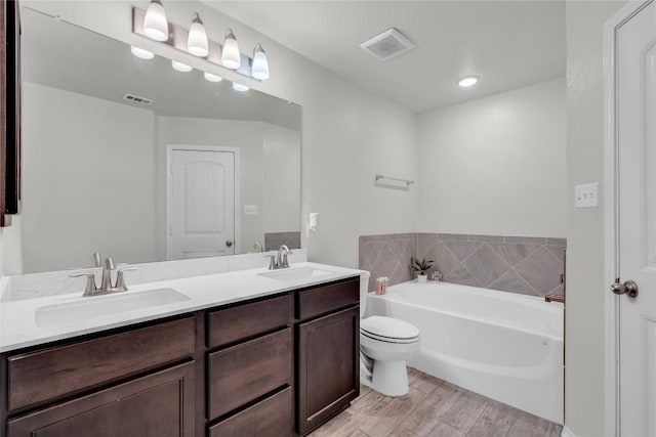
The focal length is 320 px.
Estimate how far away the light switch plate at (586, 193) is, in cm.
151.1
